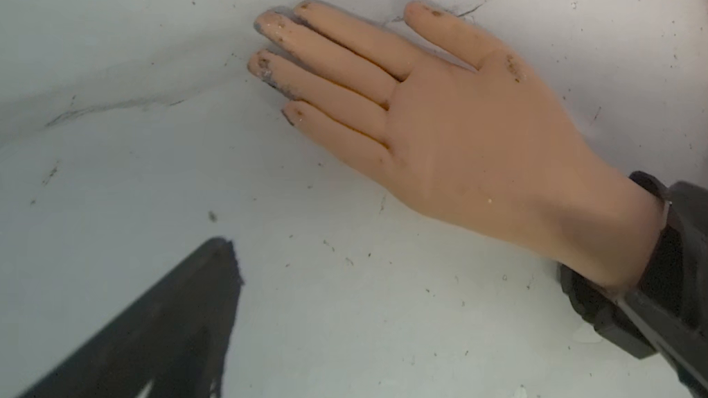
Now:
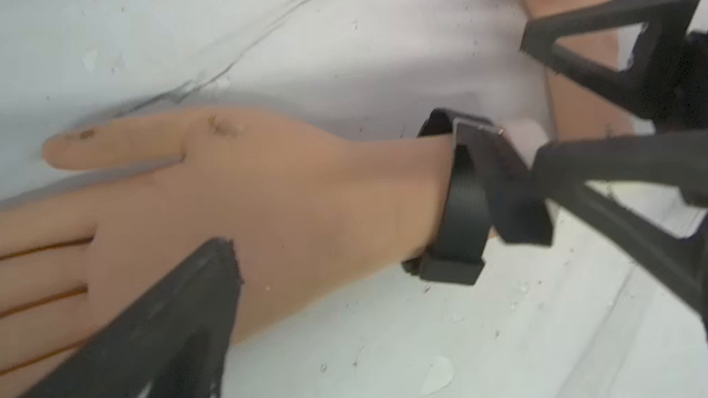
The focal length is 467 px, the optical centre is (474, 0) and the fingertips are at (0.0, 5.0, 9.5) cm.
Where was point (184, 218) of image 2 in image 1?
[462, 111]
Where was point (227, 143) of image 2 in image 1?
[511, 81]
